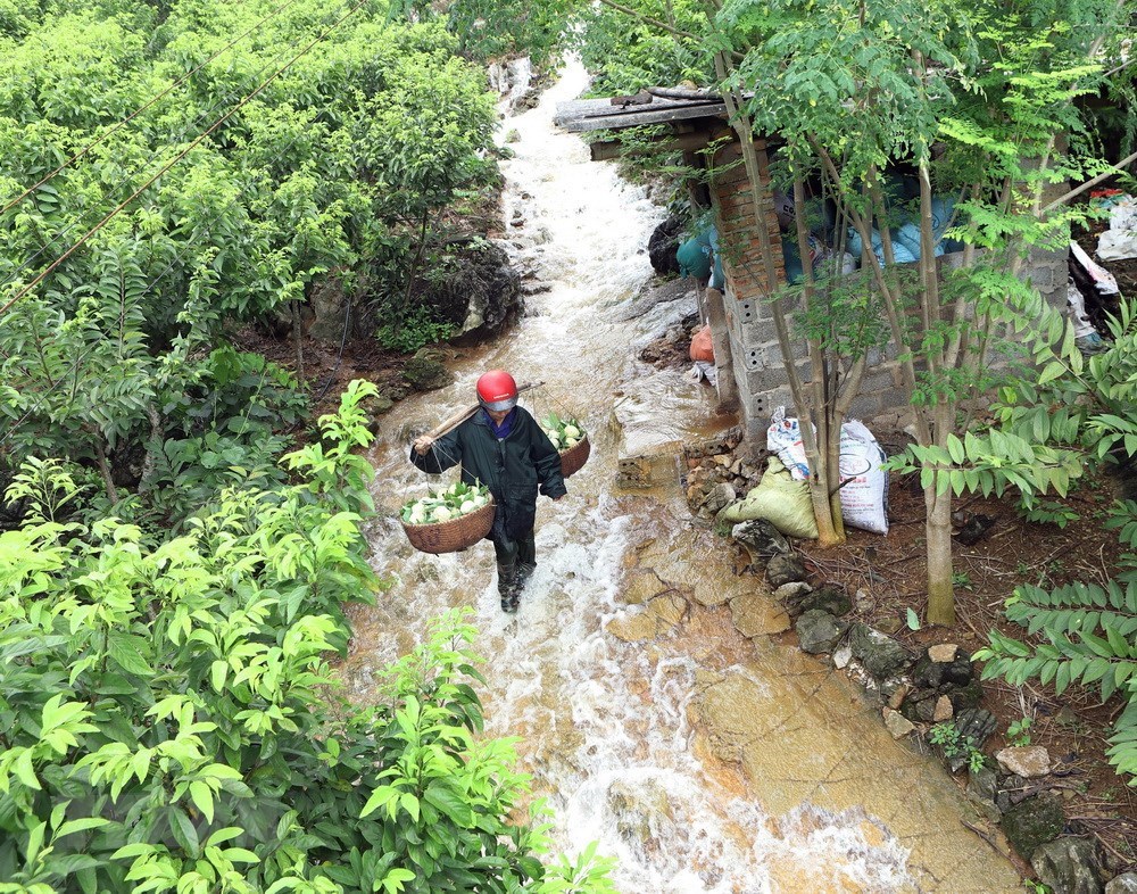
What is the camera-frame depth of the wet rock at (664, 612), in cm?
560.5
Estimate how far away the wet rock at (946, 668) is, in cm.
439.1
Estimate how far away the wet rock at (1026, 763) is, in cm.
395.7
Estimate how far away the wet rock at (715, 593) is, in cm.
559.8
